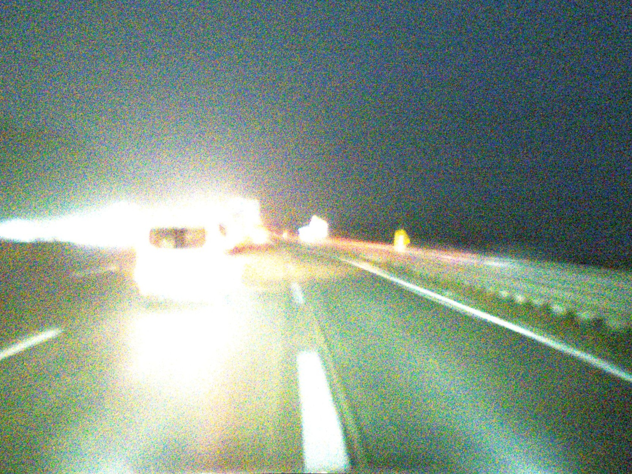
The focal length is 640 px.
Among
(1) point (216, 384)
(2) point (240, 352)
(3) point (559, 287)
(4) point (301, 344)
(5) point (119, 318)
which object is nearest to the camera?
(1) point (216, 384)

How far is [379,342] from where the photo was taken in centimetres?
911

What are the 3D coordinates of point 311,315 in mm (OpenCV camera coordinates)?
(-88, 1422, 12141)

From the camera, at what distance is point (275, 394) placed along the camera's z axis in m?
6.26

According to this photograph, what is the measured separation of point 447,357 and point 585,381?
1702mm

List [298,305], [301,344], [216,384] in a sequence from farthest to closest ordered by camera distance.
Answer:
[298,305] > [301,344] > [216,384]

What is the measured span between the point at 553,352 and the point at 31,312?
9.13 meters

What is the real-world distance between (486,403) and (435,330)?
4488mm

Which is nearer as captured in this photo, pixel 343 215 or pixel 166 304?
pixel 166 304

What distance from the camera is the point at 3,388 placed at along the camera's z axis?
6.18m

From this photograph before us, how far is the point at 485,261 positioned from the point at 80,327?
1024 cm

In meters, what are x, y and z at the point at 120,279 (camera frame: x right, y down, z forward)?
(-3.42, 0.72, 11.09)

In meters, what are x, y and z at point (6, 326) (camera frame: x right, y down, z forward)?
(-4.94, 1.37, 10.05)

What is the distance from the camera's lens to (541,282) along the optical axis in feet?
41.4

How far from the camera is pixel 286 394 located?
6.33 metres

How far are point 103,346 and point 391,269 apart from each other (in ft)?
63.4

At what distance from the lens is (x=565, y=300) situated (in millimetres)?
11749

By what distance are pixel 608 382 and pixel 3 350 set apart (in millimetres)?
7309

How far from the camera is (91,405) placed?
5.76 meters

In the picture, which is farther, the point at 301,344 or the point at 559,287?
the point at 559,287

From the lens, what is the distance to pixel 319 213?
256 ft

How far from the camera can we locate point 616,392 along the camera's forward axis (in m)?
6.66
